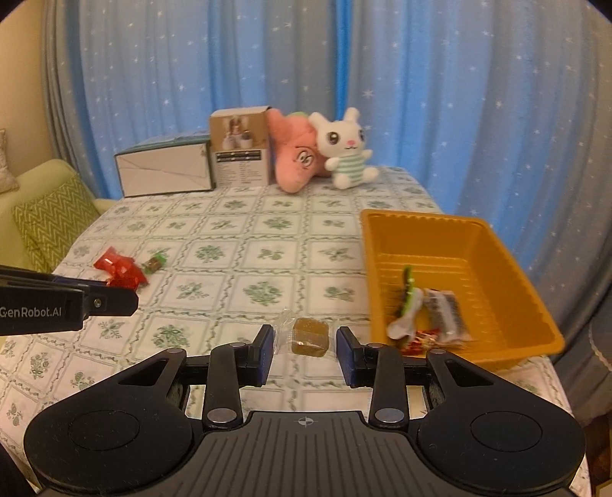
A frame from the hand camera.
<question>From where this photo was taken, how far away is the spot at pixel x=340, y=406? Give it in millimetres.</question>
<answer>Around 248 mm</answer>
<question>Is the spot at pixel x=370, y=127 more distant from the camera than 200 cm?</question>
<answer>No</answer>
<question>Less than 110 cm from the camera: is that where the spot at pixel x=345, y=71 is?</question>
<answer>Yes</answer>
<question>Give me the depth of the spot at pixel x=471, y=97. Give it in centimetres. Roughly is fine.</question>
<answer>Around 64 cm</answer>
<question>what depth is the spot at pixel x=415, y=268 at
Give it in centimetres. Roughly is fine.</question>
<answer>Around 41 cm</answer>
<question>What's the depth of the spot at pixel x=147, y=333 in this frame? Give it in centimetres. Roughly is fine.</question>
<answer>Around 32 cm</answer>
